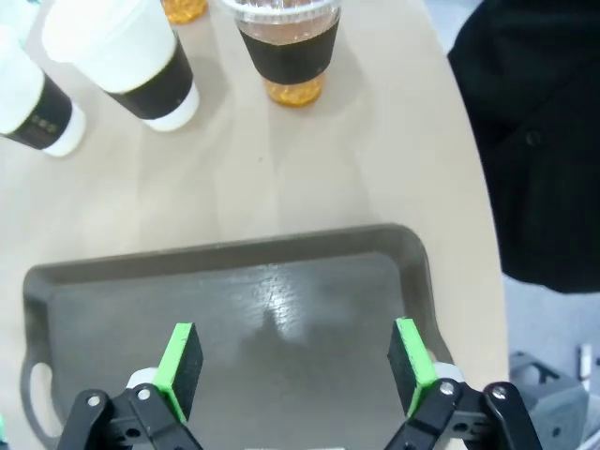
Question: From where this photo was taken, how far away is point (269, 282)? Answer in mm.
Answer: Maybe 278 mm.

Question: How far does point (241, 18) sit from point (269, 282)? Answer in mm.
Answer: About 200 mm, straight-line.

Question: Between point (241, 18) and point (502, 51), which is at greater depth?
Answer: Point (502, 51), it's more distant.

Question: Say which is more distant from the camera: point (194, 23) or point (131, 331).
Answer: Probably point (194, 23).

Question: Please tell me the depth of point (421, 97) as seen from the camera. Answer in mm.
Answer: The depth is 303 mm.

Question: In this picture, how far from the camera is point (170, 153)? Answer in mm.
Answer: The camera is 304 mm from point (170, 153).

